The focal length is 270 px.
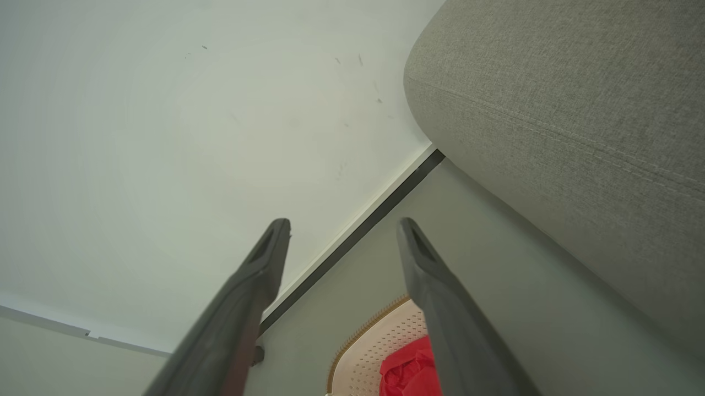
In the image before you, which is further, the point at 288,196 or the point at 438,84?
the point at 288,196

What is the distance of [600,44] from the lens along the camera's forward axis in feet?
0.597

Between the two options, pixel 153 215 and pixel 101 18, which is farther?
pixel 153 215

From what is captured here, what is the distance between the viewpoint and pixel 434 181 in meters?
0.736

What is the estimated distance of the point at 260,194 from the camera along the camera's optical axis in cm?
69.7

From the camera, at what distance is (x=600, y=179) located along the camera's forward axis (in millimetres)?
186

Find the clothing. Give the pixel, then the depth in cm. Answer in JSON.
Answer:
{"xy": [410, 368], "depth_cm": 47.7}

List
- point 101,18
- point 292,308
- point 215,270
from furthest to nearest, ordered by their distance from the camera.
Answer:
point 292,308
point 215,270
point 101,18

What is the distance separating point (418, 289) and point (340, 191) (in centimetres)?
66.4

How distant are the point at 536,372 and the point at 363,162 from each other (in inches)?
21.86

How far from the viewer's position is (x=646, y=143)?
0.155 m

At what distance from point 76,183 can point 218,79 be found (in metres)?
0.421

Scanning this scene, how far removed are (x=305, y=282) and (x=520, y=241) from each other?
2.153 ft

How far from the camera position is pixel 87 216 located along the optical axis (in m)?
0.632

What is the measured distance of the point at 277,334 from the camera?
0.958 m

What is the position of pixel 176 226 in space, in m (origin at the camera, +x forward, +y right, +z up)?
(0.699, -0.471, -0.016)

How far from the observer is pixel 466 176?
661 mm

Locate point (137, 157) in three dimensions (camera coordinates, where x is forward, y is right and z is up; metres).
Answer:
(0.581, -0.484, 0.141)
